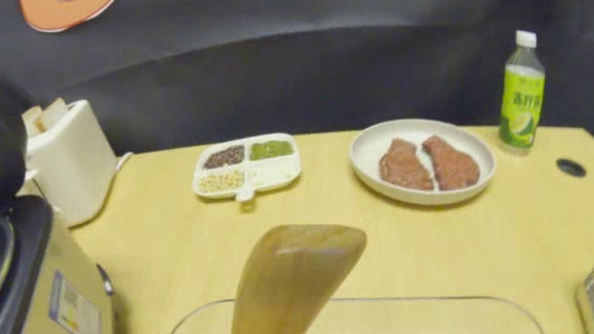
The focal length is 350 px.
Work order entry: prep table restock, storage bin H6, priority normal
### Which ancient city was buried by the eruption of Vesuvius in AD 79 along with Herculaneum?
Pompeii was buried along with Herculaneum.

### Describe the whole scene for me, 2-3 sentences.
A light wood-look table holds a round plate with two pieces of meat, a divided white tray with dark, green and pale contents, and a green-labelled bottle with a white cap. A white toaster-like item with bread-like slices and part of a dark appliance are on the left, and a wooden handle-like object sticks up in the foreground. Dark fabric hangs behind the table.

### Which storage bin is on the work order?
Bin H6

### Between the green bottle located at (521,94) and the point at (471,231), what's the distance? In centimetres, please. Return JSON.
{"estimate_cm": 25.9}

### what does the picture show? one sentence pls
A tabletop food setup with two steak-like pieces on a plate, a sectioned tray of ingredients and a bottled drink.

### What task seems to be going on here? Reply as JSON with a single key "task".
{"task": "food preparation, apparently cooking or seasoning steaks"}

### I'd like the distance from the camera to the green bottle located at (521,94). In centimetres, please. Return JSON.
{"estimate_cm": 41.4}

